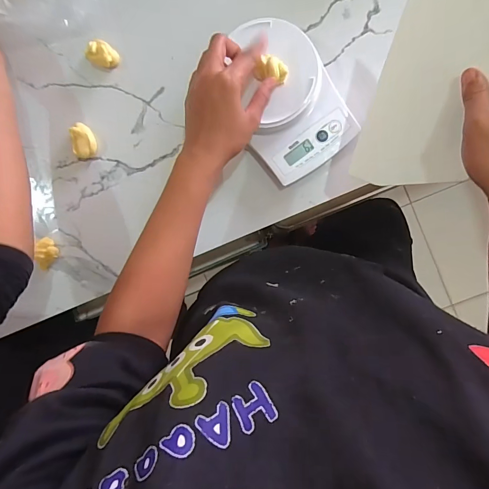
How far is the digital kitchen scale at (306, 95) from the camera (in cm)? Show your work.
Edge pixels: (241, 24), (321, 165)
Real size ≈ 20.2 cm
Apparent size = sqrt((321 - 241)^2 + (165 - 24)^2) = 162 px
Focal length ≈ 340 px
Distance = focal length * real size / apparent size = 340 * 20.2 / 162 = 42.4 cm
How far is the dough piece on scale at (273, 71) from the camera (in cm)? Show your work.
Edge pixels: (255, 67), (288, 74)
Real size ≈ 3.9 cm
Apparent size = sqrt((288 - 255)^2 + (74 - 67)^2) = 34 px
Distance = focal length * real size / apparent size = 340 * 3.9 / 34 = 39.0 cm
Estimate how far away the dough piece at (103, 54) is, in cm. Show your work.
Edge pixels: (85, 55), (119, 55)
Real size ≈ 4.5 cm
Apparent size = 119 - 85 = 34 px
Distance = focal length * real size / apparent size = 340 * 4.5 / 34 = 45.0 cm
